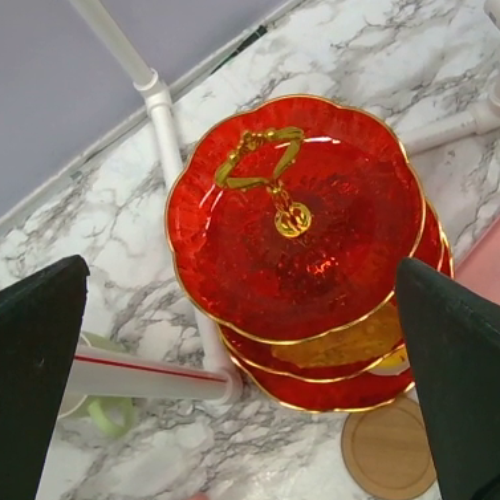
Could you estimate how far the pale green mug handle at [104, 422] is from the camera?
Approx. 47.4 cm
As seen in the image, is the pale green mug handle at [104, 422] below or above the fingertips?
Below
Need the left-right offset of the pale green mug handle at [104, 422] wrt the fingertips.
13.9 cm to the left
